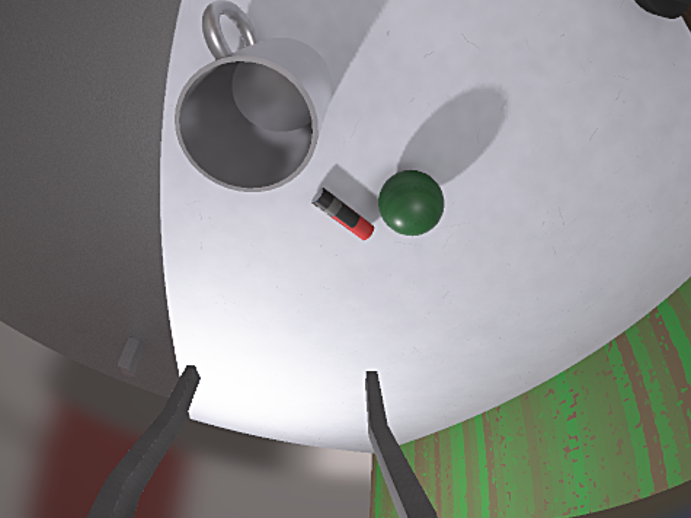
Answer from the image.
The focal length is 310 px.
- How long would a straight line from the mug at pixel (252, 106) to the ball at pixel (410, 202) be? Round it. Say it as you would aloud.
- Fifteen centimetres.
- Estimate how far from the lens the battery at pixel (342, 214) is. Round it. Say it as you would aloud.
- Twenty-nine centimetres.
- At what distance from the camera does the ball at pixel (410, 202) appear? Round it. Say it as you would aloud.
- Twenty-three centimetres.
- What distance separates the mug at pixel (252, 106) from the camera? Round it. Say it as you would aloud.
- Twenty-three centimetres.
- Between the battery at pixel (342, 214) and the point at (58, 243), what's the distance? Round it. Say it as you would aloud.
- Two hundred twenty-eight centimetres.
- Find the depth of the point at (255, 74). Round it. Say it as you would aloud.
- Twenty-one centimetres.
- quick check: the point at (486, 419) or the point at (76, 277) closer to cam?
- The point at (486, 419).
